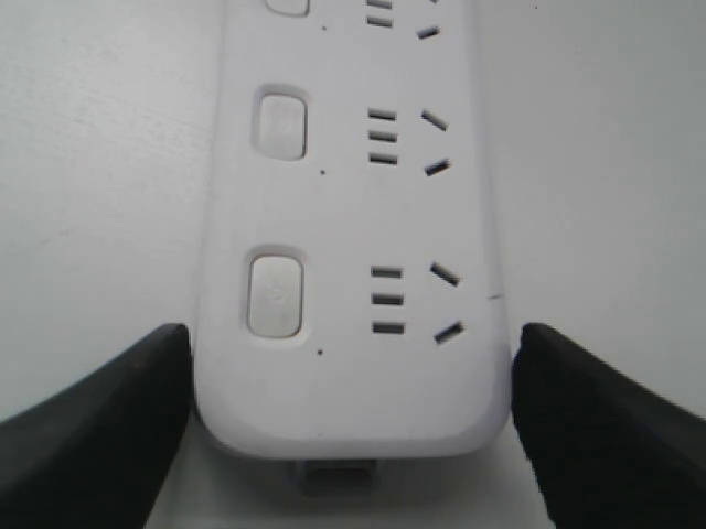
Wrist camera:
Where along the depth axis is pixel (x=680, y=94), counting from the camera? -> ~0.216 meters
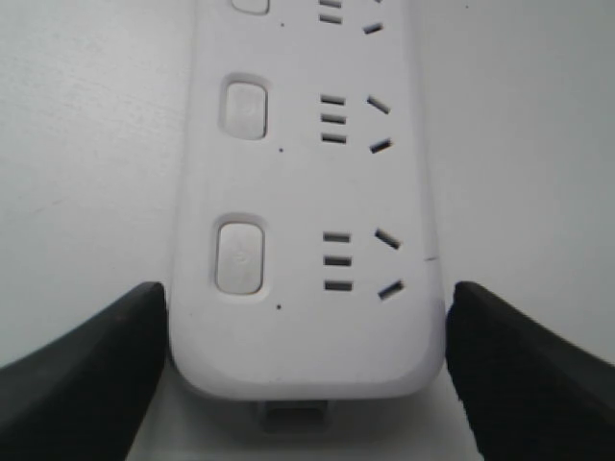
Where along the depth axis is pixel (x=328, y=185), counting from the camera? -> ~0.128 meters
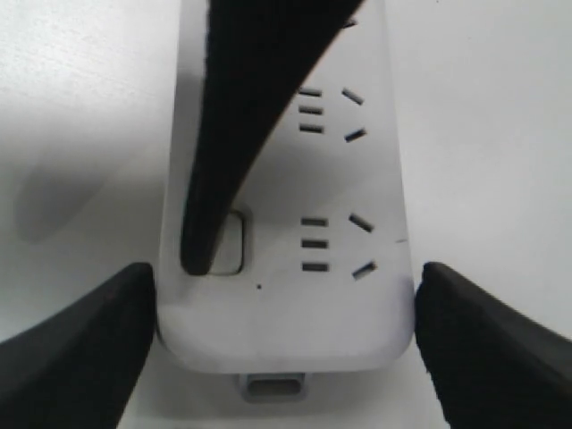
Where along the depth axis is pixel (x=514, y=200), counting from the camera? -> ~0.183 meters
